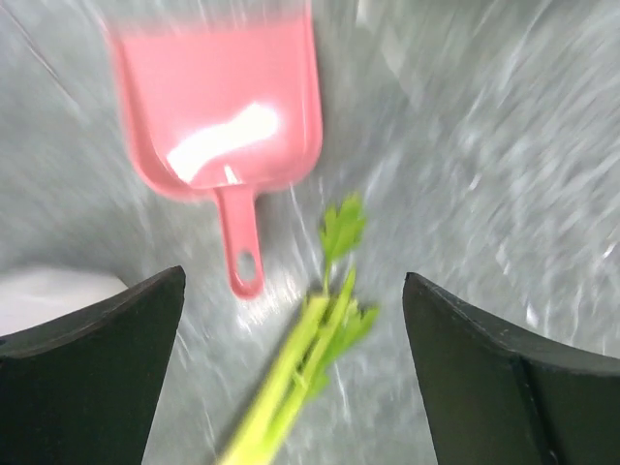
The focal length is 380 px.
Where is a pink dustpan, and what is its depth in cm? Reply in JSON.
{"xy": [220, 106], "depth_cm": 29.2}
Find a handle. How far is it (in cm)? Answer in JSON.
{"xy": [235, 199], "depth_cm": 27.9}
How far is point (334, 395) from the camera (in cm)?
35.5
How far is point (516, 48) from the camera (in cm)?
29.2
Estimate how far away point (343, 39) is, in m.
0.285
